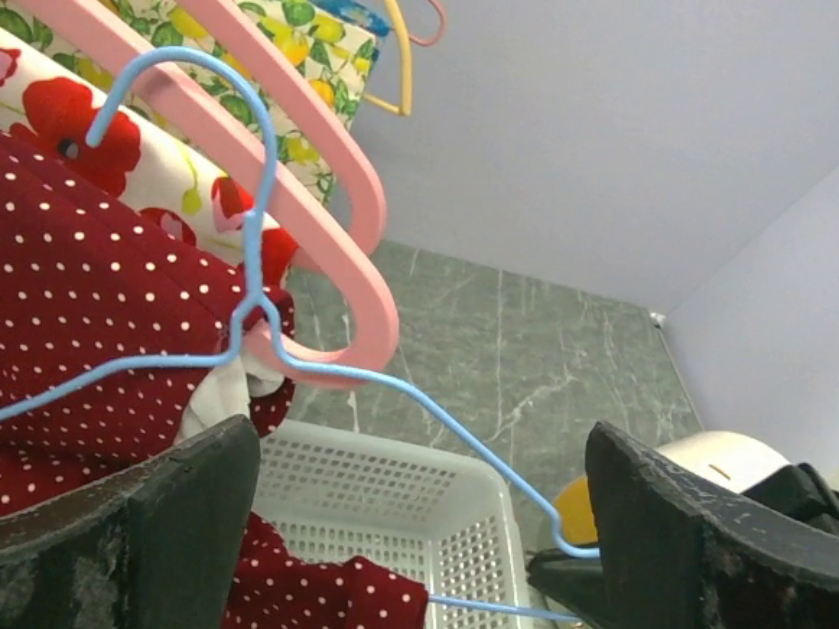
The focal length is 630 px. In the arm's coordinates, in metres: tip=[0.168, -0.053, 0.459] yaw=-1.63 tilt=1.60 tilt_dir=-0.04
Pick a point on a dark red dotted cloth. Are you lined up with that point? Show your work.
Dark red dotted cloth: pixel (12, 282)
Going straight down, the gripper lands: below the image
Gap right in the image ≈ -0.120 m
Gap up in the image ≈ 0.079 m
Image right, in the arm's axes = (cos(yaw), sin(yaw)) = (cos(-1.63), sin(-1.63)) = (-0.059, -0.998)
Image up, in the arm's axes = (-sin(yaw), cos(yaw)) = (0.998, -0.059)
Move = gap right * image right + gap up * image up = -0.120 * (-0.059, -0.998) + 0.079 * (0.998, -0.059) = (0.086, 0.115) m
Goal = tip + move = (0.168, -0.053) + (0.086, 0.115) = (0.254, 0.062) m
Distance to move = sqrt(0.086^2 + 0.115^2) = 0.144 m
Lined up (within 0.02 m)? 0.144 >= 0.02, so no
